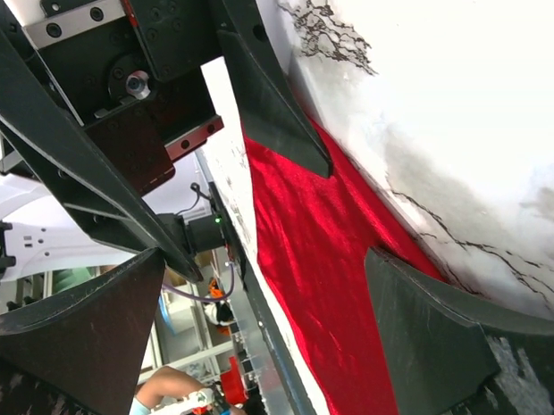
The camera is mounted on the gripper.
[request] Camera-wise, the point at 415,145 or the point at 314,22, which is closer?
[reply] the point at 415,145
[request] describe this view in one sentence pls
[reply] A black robot gripper is over a white marble-patterned surface with a shiny red cloth on it, and a cluttered workspace with a person's arm or leg shows in the background.
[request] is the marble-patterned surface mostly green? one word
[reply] No
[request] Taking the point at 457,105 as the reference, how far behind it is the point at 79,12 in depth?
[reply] about 5.4 cm
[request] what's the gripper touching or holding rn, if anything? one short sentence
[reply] The black gripper parts are at the red cloth, but it's not clear that they're gripping it.
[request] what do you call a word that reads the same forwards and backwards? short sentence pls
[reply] It's called a palindrome.
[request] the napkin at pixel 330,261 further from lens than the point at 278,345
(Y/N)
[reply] N
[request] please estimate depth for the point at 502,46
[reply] about 8.3 cm
